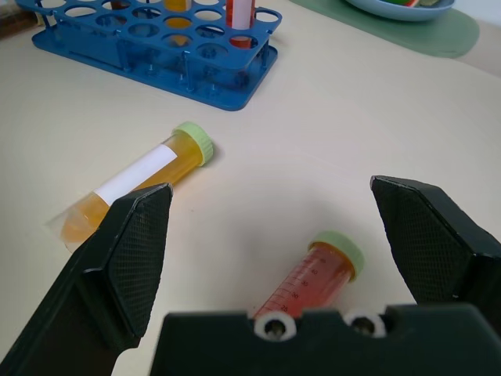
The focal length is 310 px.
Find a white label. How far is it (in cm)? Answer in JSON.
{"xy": [150, 164], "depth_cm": 21.1}
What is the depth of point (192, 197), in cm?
23.1
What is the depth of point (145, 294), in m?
0.076
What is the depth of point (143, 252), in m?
0.076
